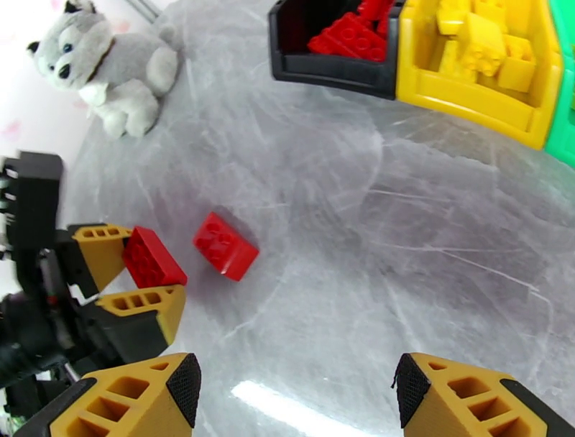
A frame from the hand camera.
- the husky plush toy ahead of fingertips along the approach axis: 0.29 metres
- finger alignment to the husky plush toy: 0.22 metres left and 0.11 metres up
